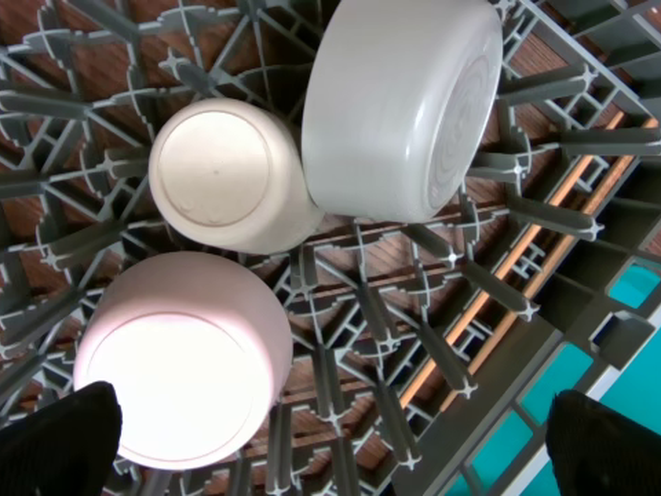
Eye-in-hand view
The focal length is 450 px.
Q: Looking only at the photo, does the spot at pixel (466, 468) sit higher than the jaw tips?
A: No.
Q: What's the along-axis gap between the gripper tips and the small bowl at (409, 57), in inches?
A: 4.1 in.
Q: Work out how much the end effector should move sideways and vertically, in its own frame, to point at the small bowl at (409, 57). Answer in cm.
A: Right: 2.7 cm; up: 6.3 cm.
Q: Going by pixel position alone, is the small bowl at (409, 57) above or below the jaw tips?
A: Above.
